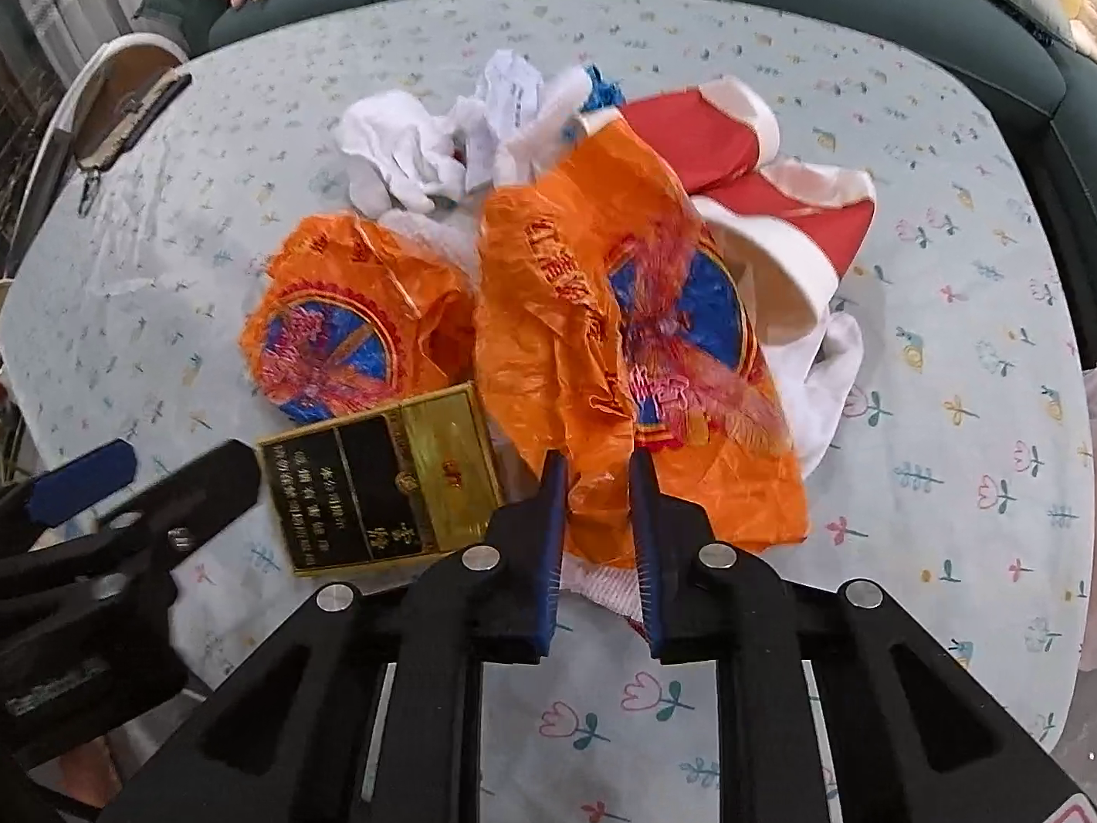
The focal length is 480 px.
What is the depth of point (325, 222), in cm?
17.3
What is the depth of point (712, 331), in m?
0.141
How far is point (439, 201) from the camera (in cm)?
22.4
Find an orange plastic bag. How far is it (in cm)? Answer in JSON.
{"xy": [616, 336], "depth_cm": 13.7}
